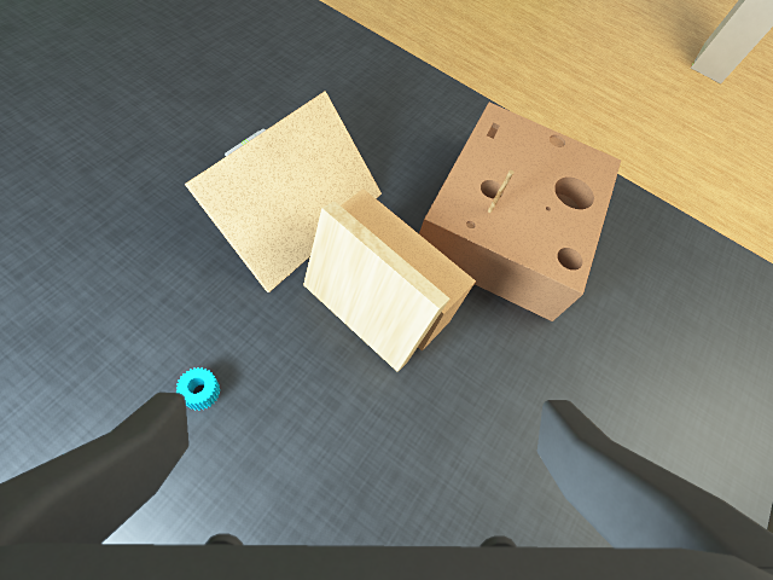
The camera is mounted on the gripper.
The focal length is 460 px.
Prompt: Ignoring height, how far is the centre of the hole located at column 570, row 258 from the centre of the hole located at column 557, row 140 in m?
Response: 0.161

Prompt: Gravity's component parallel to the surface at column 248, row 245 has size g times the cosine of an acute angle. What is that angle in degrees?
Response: 47

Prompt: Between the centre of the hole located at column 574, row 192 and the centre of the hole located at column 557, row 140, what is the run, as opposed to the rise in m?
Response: 0.075

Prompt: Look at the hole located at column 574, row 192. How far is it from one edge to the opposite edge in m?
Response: 0.044

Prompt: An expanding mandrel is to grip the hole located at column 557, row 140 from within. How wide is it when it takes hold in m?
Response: 0.019

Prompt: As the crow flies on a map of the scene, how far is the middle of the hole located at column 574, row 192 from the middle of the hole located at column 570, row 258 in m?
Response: 0.087

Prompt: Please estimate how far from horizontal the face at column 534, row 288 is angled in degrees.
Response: 90

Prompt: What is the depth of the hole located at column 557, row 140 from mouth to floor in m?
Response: 0.004

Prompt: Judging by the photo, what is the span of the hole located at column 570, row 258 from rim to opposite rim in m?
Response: 0.026

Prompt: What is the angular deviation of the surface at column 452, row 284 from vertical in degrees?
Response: 90

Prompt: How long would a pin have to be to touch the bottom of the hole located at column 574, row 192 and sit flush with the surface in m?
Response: 0.028

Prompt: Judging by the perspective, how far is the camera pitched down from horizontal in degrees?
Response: 61

